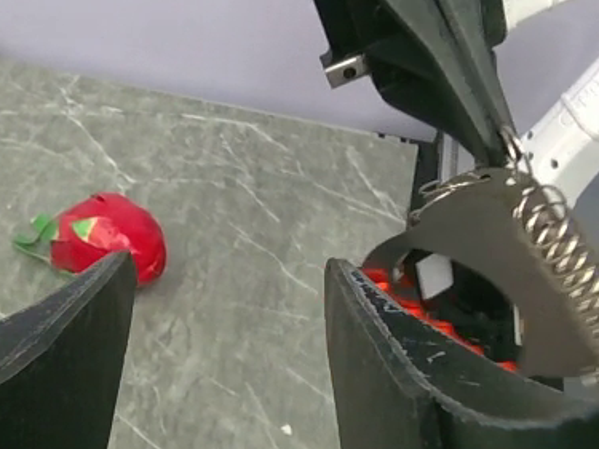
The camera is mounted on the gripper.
[INFO] the red toy dragon fruit from gripper fingertips (m): 0.43
